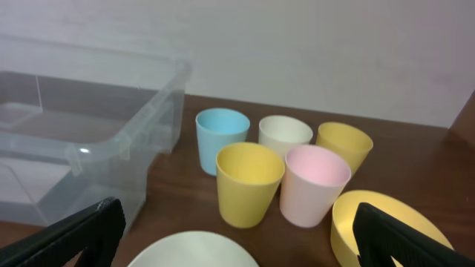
Question: Would moving right or moving left take the gripper away from the light blue cup at 223,123?
Answer: right

Question: If the goal is to move the gripper toward the yellow cup at 249,164, is the correct sideways direction left or right?
Answer: right

Question: The light blue cup at 223,123 won't move. To reach it, does the yellow cup at 249,164 go up or down in the image?
Answer: up

